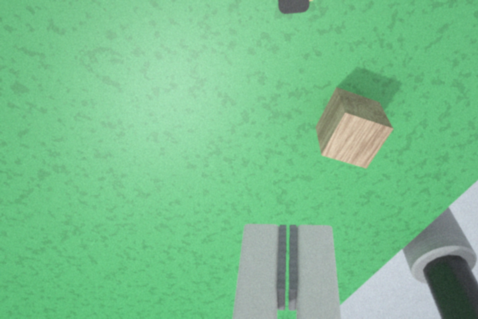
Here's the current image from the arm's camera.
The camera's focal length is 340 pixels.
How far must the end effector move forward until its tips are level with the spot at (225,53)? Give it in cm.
21.5
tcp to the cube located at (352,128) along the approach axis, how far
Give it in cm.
17.0
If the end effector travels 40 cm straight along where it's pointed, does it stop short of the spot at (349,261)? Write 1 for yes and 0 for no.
0
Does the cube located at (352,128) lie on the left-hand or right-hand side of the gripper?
right
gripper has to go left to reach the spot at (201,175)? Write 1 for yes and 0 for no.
1
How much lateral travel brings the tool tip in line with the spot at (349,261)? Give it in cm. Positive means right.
9.1
